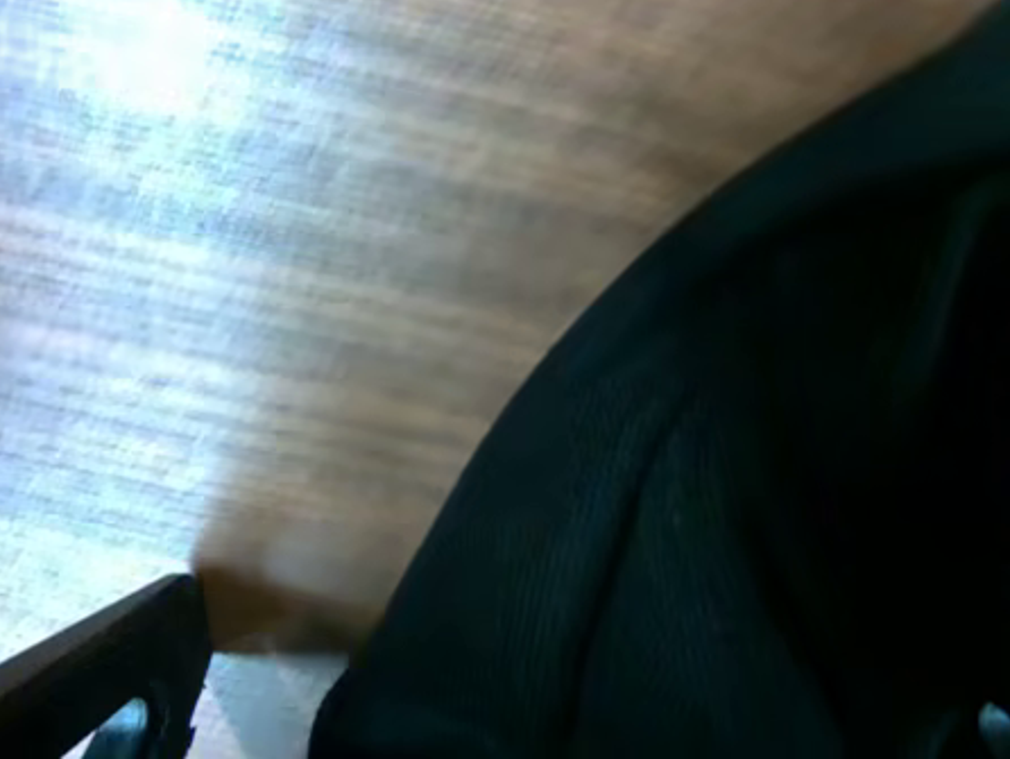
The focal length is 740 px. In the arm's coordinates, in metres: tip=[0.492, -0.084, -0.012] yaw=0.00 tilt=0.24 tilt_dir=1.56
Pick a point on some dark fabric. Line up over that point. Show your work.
Dark fabric: pixel (875, 483)
Going straight down, the gripper lands at: (559, 613)
Gap right in the picture: about 0.039 m
Gap up in the picture: about 0.019 m
Picture right, in the arm's axes = (cos(yaw), sin(yaw)) = (cos(0.00), sin(0.00)) = (1.000, 0.000)
Picture up, in the arm's axes = (-sin(yaw), cos(yaw)) = (0.000, 1.000)
Move = gap right * picture right + gap up * picture up = 0.039 * (1.000, 0.000) + 0.019 * (0.000, 1.000) = (0.039, 0.019) m
Target = tip + move = (0.492, -0.084) + (0.039, 0.019) = (0.531, -0.065) m
Distance to move = sqrt(0.039^2 + 0.019^2) = 0.043 m
Lined up already (within 0.02 m)? 0.043 >= 0.02, so no
